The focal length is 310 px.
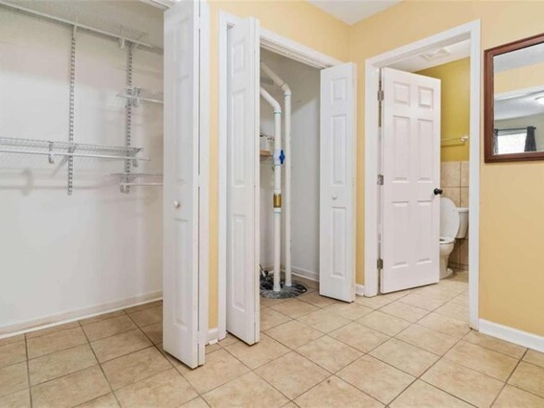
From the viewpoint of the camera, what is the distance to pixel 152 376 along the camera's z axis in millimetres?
1607

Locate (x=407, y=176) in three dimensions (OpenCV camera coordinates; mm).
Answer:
(1295, -261, 2947)

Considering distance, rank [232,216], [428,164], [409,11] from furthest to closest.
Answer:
[428,164]
[409,11]
[232,216]

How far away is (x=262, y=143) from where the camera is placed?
3.43 metres

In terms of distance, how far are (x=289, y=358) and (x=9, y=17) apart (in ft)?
9.42

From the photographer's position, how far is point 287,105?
10.3ft

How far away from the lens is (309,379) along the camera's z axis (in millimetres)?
1588

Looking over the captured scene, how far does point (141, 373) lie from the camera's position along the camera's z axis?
1.64 m

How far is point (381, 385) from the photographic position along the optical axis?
5.08 ft

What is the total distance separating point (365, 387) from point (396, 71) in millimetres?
2600

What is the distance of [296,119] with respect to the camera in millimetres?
3576

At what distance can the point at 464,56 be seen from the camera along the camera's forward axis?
3.52m

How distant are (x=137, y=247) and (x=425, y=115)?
2991mm

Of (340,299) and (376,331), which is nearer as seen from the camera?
(376,331)

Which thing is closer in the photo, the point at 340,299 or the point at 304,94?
the point at 340,299

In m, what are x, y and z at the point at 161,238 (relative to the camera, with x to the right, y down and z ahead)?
(-1.01, 0.31, 2.79)

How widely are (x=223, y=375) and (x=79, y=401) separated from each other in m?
0.66

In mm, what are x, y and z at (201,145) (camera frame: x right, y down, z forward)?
(-388, -325, 1695)

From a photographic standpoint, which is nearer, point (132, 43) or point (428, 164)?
point (132, 43)

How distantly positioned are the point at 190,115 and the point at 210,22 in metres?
0.78

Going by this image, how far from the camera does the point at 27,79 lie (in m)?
2.15

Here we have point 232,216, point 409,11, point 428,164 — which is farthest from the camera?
point 428,164

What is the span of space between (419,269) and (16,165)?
11.4 feet
